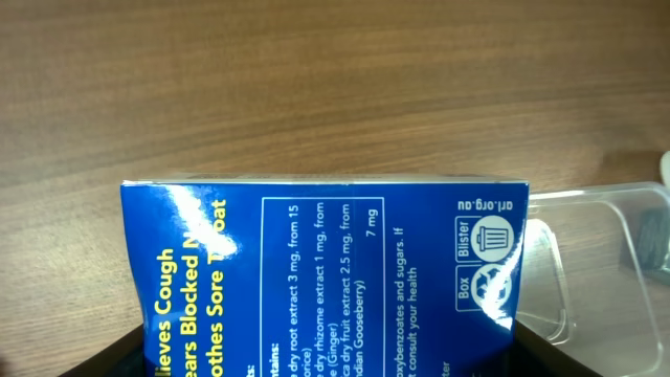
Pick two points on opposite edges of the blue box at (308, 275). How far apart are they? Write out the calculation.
Actual span: about 7.4 cm
Opposite edges: (133, 275), (518, 275)
Span in the image = 518 - 133 = 385 px
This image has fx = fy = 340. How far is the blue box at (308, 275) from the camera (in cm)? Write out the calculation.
Distance from the camera = focal length * actual span / span in the image = 340 * 7.4 / 385 = 6.5 cm
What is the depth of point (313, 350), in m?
0.064
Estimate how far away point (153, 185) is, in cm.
6.5
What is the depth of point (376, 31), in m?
0.334
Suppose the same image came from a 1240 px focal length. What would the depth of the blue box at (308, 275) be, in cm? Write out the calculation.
Distance from the camera = focal length * actual span / span in the image = 1240 * 7.4 / 385 = 23.8 cm
